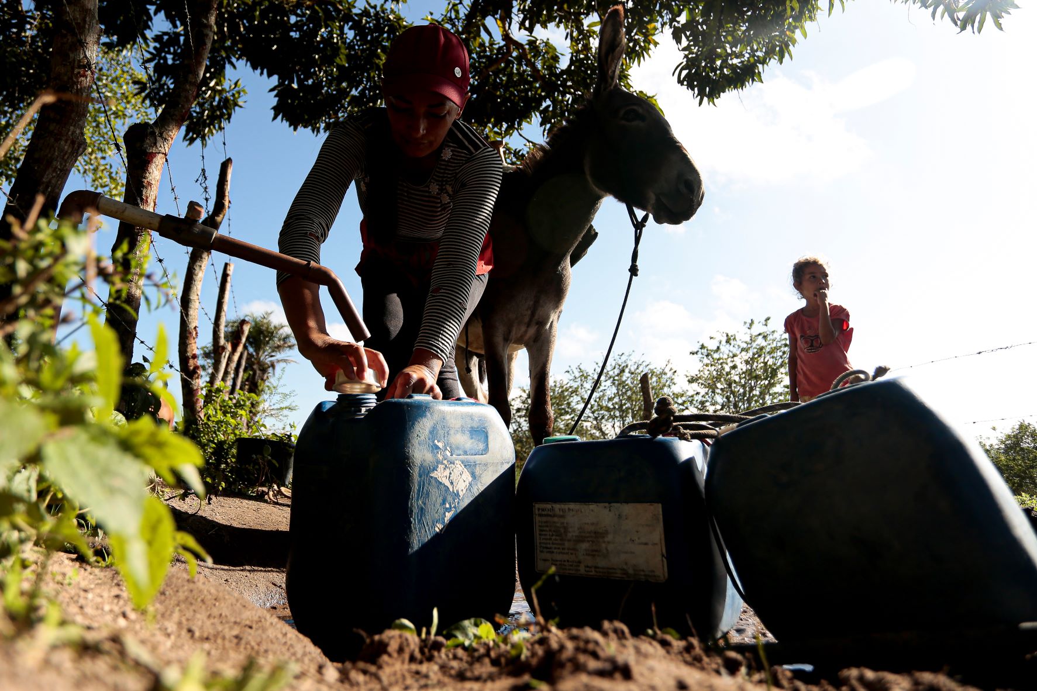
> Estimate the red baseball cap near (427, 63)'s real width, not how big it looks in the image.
16.3 centimetres
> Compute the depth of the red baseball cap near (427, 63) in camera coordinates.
153.5 centimetres
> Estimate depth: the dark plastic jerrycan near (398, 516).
107.7 centimetres
